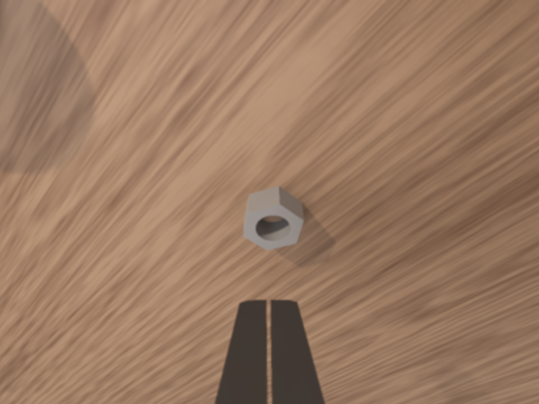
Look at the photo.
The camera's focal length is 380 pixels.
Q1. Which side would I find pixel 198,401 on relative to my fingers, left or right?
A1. left

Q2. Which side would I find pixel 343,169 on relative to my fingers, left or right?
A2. right

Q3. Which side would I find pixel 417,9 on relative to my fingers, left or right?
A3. right

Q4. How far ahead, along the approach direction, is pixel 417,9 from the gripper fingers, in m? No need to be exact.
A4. 0.07 metres

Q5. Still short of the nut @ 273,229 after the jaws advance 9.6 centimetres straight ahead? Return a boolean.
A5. false

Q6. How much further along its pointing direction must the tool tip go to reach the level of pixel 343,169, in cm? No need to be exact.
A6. 8 centimetres

